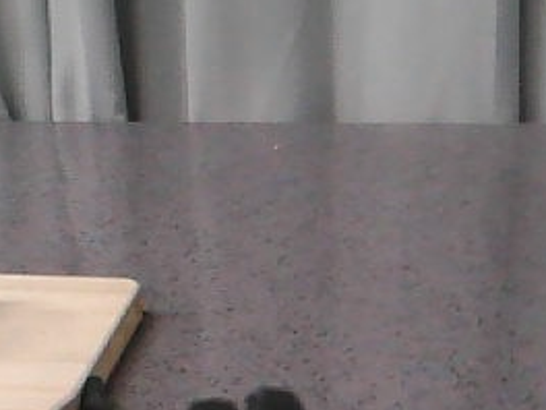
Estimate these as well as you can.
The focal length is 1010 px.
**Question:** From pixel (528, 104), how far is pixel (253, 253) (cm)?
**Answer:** About 32.1 centimeters.

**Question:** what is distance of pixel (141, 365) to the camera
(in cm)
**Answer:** About 41.4 centimeters.

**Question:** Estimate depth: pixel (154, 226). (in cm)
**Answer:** About 56.2 centimeters.

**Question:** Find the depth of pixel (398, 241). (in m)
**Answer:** About 0.535 meters.

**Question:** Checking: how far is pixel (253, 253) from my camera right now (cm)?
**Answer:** About 52.4 centimeters.

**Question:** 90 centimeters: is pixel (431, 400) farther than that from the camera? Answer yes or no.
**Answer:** No.

